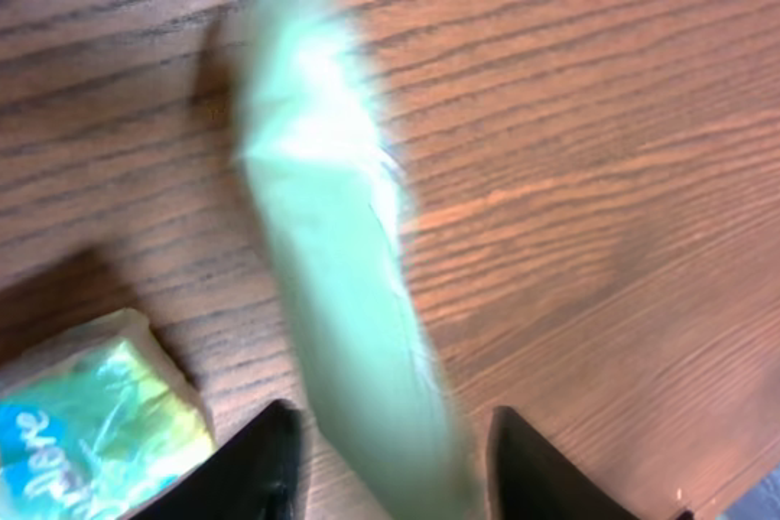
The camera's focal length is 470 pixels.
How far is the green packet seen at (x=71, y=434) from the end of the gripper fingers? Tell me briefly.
approx 3.4 in

